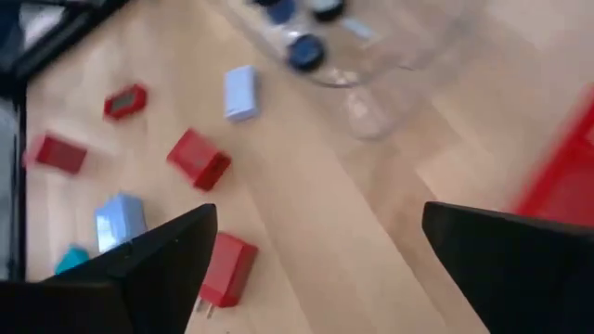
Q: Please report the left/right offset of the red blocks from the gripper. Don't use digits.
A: four inches to the left
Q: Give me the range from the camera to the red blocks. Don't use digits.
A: twelve inches
